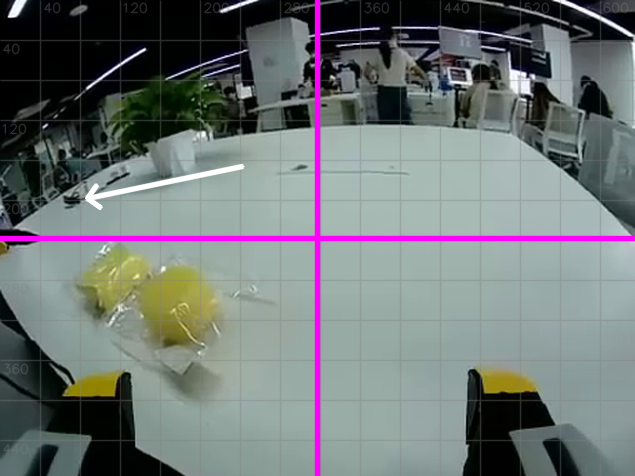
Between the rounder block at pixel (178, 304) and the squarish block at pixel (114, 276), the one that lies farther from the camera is the squarish block.
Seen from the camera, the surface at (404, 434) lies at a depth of 5.8 in.
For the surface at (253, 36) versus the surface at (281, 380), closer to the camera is the surface at (281, 380).
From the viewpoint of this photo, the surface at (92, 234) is 20.3 in away.
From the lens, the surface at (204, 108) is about 30.4 in away.
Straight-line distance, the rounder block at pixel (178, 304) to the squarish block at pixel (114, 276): 5.8 in.
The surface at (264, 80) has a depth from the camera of 201.5 in.
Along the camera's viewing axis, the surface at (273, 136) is 43.3 in out.
